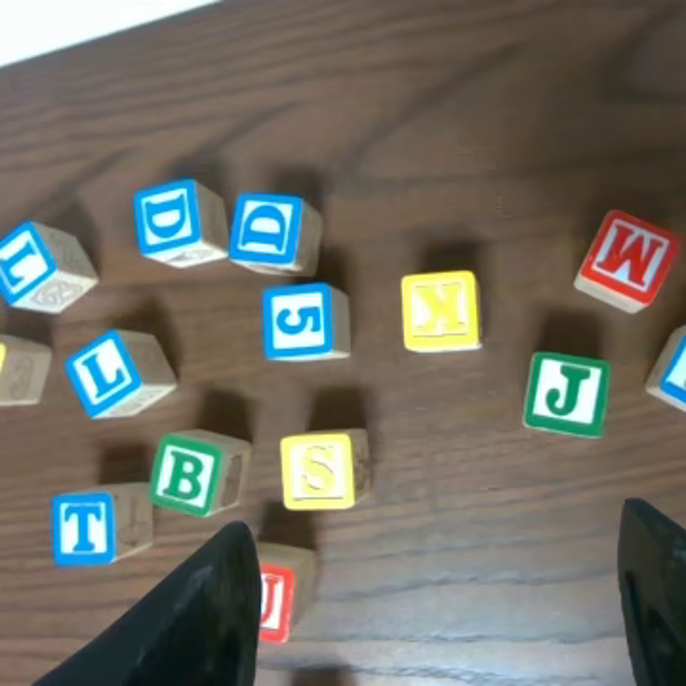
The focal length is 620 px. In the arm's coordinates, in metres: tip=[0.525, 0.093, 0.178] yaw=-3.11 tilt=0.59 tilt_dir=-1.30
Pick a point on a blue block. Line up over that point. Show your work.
Blue block: pixel (80, 511)
Where the gripper would land: (488, 475)
Gap right in the image ≈ -0.177 m
Gap up in the image ≈ -0.016 m
Image right, in the arm's axes = (cos(yaw), sin(yaw)) = (cos(-3.11), sin(-3.11)) = (-1.000, -0.032)
Image up, in the arm's axes = (-sin(yaw), cos(yaw)) = (0.032, -1.000)
Move = gap right × image right + gap up × image up = -0.177 × (-1.000, -0.032) + (-0.016) × (0.032, -1.000) = (0.176, 0.022) m
New position = tip + move = (0.525, 0.093) + (0.176, 0.022) = (0.701, 0.115) m
Length of the move = √(0.176² + 0.022²) = 0.177 m
Lined up to begin with (within 0.02 m)? 0.177 ≥ 0.02, so no
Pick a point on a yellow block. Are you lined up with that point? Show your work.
Yellow block: pixel (441, 326)
Where the gripper would land: (488, 475)
Gap right in the image ≈ -0.016 m
Gap up in the image ≈ 0.062 m
Image right, in the arm's axes = (cos(yaw), sin(yaw)) = (cos(-3.11), sin(-3.11)) = (-1.000, -0.032)
Image up, in the arm's axes = (-sin(yaw), cos(yaw)) = (0.032, -1.000)
Move = gap right × image right + gap up × image up = -0.016 × (-1.000, -0.032) + 0.062 × (0.032, -1.000) = (0.018, -0.061) m
New position = tip + move = (0.525, 0.093) + (0.018, -0.061) = (0.543, 0.032) m
Length of the move = √(0.018² + (-0.061)²) = 0.064 m
Lined up (within 0.02 m)? 0.064 ≥ 0.02, so no
